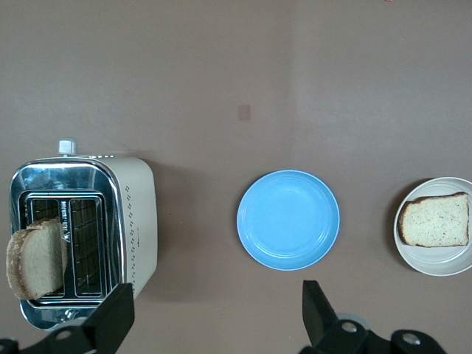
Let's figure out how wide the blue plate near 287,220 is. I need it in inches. ~7.8 inches
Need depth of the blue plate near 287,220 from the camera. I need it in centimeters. ~56.5 centimeters
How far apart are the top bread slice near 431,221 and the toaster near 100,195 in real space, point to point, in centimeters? ~59.4 centimeters
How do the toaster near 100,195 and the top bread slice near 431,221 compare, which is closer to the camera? the toaster
